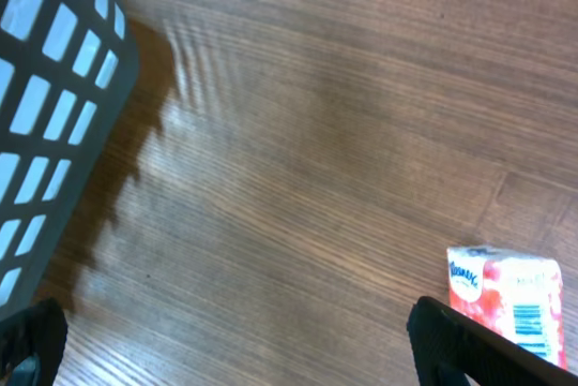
Based on the wrist camera, what up or down move of the end effector aligns it with the barcode? Round it. Use a full sentence.
=> In the tool frame, the barcode's up/down displacement from the approach line is 2 inches down.
Compute the depth of the barcode in camera coordinates. Round it. Tell me briefly.
=> The barcode is at a depth of 6 inches.
Looking down the gripper's axis, how far ahead of the tips is the crinkled red snack packet? Round it. Use a full sentence.
=> For the fingertips to be even with the crinkled red snack packet, the arm must advance 2 inches.
